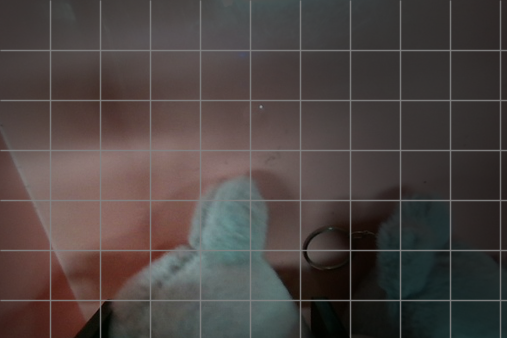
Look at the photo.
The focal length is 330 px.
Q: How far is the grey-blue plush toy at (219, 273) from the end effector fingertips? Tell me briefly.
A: approx 5.2 cm
